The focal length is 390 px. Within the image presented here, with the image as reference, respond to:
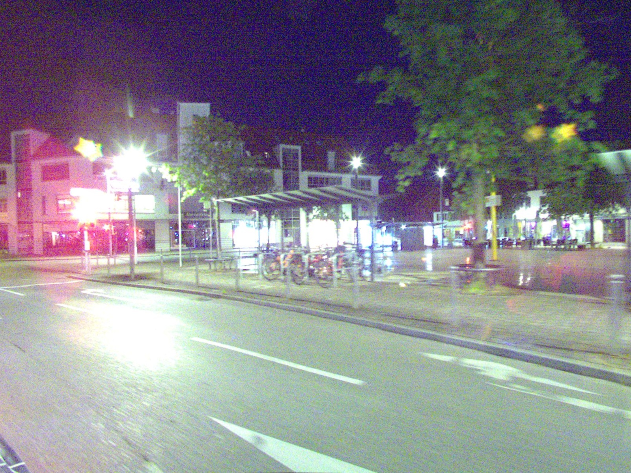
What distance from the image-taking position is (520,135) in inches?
358

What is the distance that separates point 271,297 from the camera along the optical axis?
924 centimetres

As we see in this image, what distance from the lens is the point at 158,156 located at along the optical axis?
145ft

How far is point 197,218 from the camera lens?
44.8m

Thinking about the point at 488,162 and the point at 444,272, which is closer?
the point at 488,162

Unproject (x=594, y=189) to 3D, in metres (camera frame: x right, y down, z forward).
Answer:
(24.09, -3.94, 35.30)

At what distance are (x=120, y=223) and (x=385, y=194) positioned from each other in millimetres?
38204

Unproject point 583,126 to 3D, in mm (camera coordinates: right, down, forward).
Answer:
(5996, -2406, 9142)

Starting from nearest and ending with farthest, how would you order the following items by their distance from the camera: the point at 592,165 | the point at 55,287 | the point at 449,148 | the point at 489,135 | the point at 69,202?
the point at 592,165, the point at 489,135, the point at 449,148, the point at 55,287, the point at 69,202

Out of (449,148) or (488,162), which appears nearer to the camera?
(488,162)

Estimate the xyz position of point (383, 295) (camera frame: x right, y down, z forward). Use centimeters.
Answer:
(148, 127, 871)

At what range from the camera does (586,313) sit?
21.1ft

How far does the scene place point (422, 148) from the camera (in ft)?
32.9

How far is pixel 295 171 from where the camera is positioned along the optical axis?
53629 millimetres

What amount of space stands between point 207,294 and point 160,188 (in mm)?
37115

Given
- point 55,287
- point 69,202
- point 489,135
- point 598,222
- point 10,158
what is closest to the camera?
point 489,135

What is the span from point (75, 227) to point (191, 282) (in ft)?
112

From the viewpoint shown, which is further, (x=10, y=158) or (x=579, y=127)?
(x=10, y=158)

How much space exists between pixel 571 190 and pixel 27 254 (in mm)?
53940

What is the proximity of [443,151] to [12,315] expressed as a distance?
10.4 m

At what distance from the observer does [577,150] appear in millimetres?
7695

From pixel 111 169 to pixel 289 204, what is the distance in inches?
1425

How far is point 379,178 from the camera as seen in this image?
206 ft
